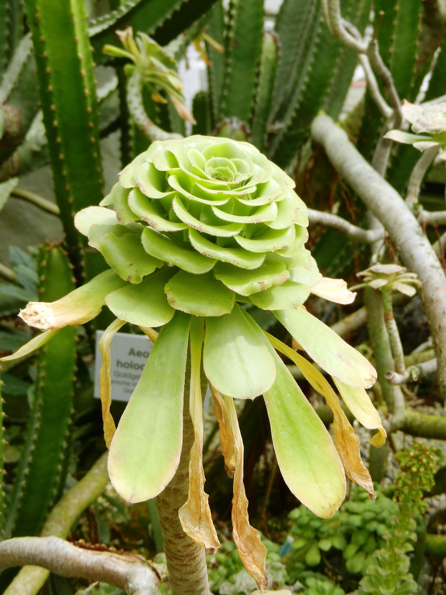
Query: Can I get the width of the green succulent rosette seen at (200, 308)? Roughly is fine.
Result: 20 cm
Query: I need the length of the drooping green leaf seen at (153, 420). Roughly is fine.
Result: 12 cm
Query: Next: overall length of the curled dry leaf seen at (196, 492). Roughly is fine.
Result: 14 cm
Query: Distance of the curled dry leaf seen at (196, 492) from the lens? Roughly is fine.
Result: 45 cm
